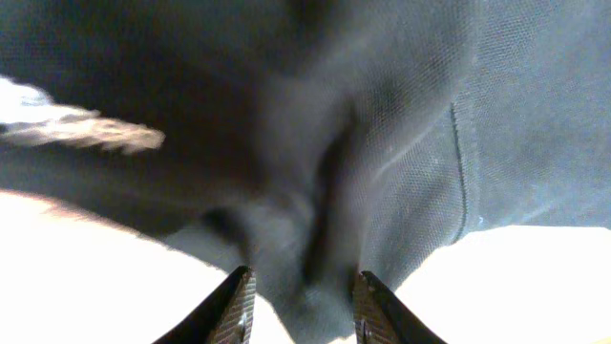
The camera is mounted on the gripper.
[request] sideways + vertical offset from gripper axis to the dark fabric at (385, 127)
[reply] Right by 2.6 cm / up by 4.1 cm.
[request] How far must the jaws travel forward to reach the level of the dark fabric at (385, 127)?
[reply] About 2.6 cm.
